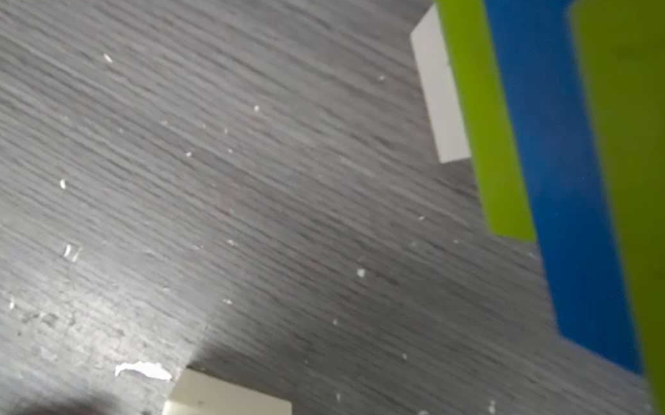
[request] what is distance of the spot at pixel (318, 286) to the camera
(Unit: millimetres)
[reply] Around 114 millimeters
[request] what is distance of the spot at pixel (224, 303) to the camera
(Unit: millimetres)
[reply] Around 112 millimeters
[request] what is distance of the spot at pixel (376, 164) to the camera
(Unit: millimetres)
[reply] Around 114 millimeters
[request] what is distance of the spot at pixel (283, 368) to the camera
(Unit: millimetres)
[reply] Around 114 millimeters
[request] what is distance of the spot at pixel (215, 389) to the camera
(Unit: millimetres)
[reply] Around 108 millimeters
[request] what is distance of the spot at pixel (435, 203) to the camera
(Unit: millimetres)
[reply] Around 115 millimeters
